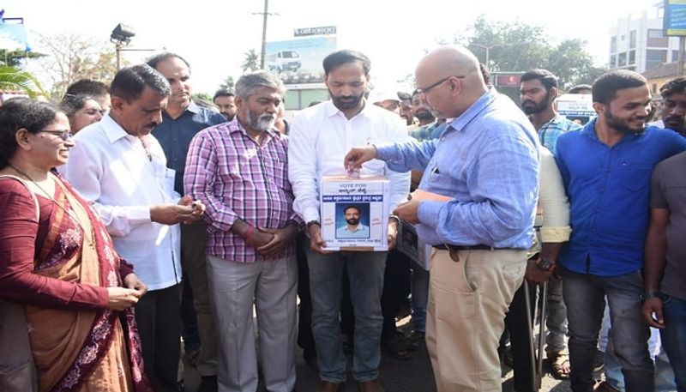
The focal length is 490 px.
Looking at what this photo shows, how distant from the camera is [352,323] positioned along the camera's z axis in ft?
13.0

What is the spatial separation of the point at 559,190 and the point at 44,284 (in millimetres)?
2597

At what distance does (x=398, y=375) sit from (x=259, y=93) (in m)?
2.22

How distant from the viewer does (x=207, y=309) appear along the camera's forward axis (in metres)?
3.38

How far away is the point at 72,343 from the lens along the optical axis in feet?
6.59

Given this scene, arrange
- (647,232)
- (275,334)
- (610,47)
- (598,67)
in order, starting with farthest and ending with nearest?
(610,47) > (598,67) > (275,334) > (647,232)

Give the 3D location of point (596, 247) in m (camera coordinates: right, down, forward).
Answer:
(1.39, 0.28, 2.70)

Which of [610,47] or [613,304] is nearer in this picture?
[613,304]

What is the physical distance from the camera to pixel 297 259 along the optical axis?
3.64 meters

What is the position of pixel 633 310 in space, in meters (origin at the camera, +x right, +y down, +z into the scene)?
(1.56, 0.61, 2.65)

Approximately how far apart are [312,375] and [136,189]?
1.88 metres

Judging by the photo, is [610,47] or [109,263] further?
[610,47]

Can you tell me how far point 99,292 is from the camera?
6.72 feet

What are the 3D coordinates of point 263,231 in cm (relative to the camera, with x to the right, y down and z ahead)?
(-47, 21, 290)

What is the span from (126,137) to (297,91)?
3787cm

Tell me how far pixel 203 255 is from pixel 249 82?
1.23 meters

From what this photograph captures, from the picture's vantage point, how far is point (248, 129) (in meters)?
3.01

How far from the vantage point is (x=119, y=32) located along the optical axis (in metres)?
6.99

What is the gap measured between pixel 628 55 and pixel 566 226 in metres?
68.7

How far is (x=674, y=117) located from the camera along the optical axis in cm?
360

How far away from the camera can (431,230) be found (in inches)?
93.7

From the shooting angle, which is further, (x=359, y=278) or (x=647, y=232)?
(x=359, y=278)

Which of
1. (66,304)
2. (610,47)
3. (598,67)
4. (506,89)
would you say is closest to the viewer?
(66,304)
